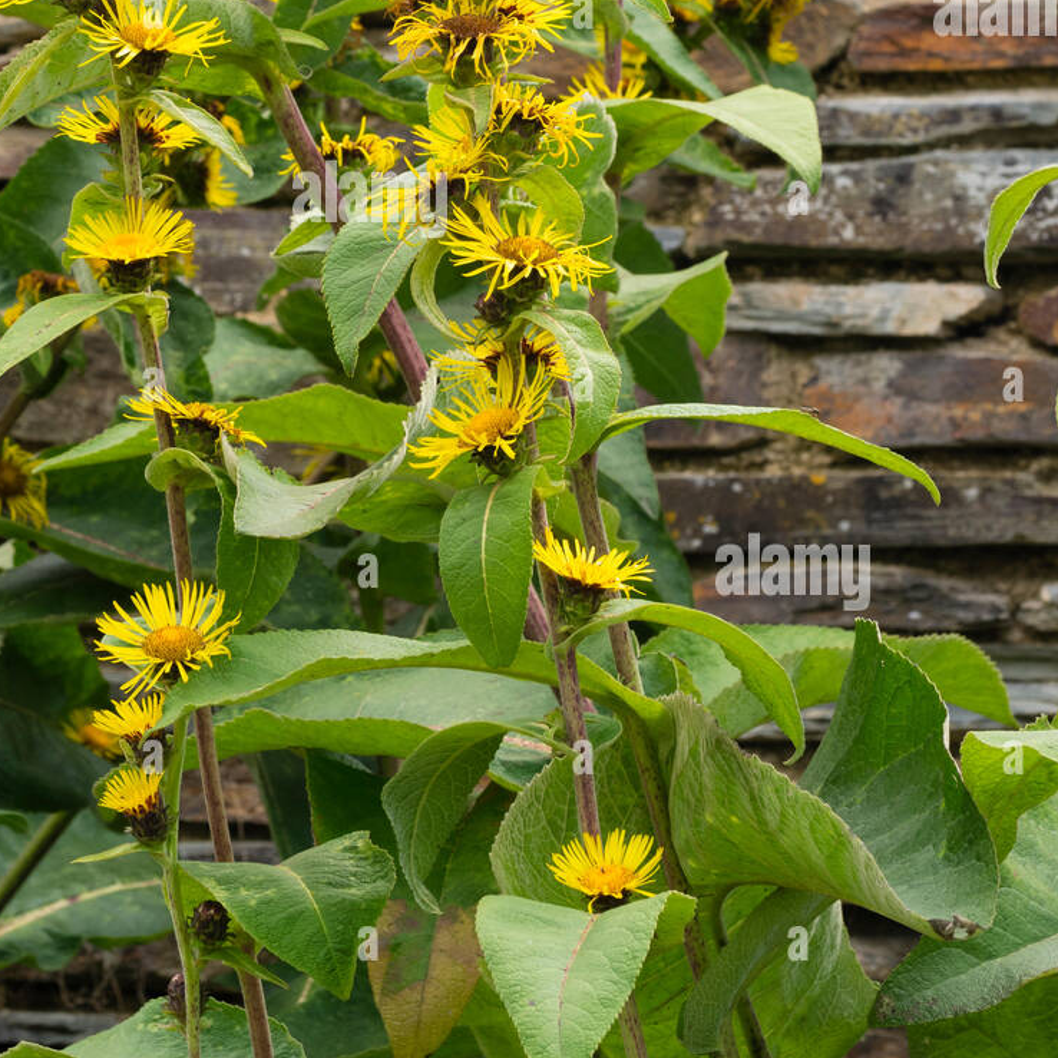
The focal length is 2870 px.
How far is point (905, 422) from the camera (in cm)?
201.0
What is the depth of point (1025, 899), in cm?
135.4
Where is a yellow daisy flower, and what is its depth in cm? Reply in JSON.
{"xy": [518, 251], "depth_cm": 126.8}
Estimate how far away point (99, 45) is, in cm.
131.7
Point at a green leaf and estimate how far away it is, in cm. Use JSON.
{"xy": [840, 804], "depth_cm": 135.4}
